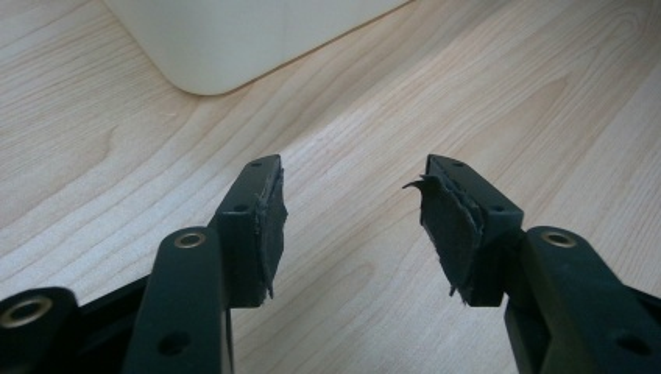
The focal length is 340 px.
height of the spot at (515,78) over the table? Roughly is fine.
around 0 mm
